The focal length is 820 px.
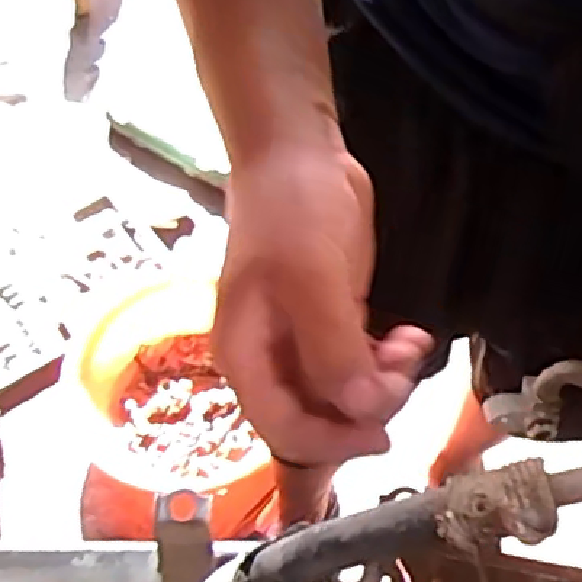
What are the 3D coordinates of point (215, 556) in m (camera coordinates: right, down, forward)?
(-0.062, 0.219, 0.665)

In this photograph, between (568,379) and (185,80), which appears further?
(185,80)

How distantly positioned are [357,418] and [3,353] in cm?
109.0

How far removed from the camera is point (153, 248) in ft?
4.72

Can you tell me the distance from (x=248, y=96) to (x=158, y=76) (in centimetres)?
131.5

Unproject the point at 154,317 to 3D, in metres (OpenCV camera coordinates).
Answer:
(-0.223, 0.043, 1.338)

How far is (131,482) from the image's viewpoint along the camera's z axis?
1.21 m

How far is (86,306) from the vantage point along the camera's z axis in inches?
53.88

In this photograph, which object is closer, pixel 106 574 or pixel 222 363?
pixel 222 363

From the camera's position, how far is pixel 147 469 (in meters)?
1.22

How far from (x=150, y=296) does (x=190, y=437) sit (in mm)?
250

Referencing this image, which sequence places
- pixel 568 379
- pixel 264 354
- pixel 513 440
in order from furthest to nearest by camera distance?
pixel 513 440
pixel 568 379
pixel 264 354

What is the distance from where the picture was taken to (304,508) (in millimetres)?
1054

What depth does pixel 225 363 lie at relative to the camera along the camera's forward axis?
348mm

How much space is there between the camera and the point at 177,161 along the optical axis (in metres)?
1.53

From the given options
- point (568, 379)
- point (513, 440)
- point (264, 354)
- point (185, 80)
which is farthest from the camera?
point (185, 80)

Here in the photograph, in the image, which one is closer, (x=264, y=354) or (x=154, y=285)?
(x=264, y=354)

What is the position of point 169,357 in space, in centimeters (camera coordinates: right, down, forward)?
(-19.8, 10.9, 132.4)

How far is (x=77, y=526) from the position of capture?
1169 mm

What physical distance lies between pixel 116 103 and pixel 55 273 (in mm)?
380

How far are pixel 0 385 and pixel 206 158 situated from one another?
54.5 cm

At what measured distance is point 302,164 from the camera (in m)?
0.35

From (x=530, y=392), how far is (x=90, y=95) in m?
1.34
